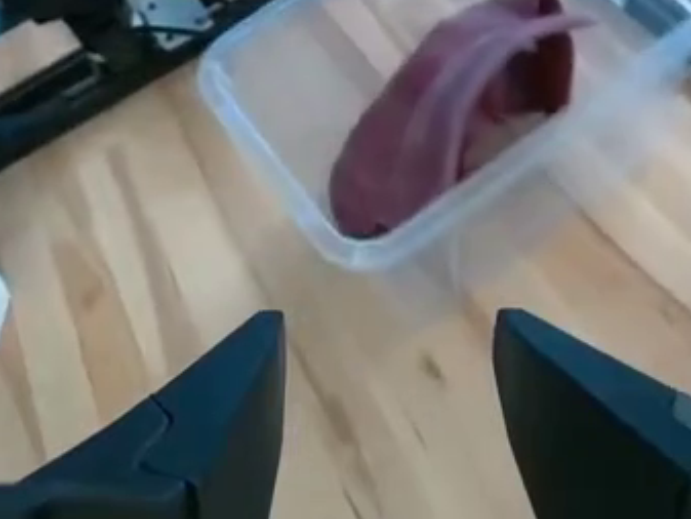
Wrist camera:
**What's the depth of the surface at 554,218 in this frame in centimeters? Return JSON.**
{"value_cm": 45.5}

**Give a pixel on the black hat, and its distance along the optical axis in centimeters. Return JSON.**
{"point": null, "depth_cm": null}

**Give the pixel coordinates of a maroon hat. Return JSON.**
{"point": [456, 89]}

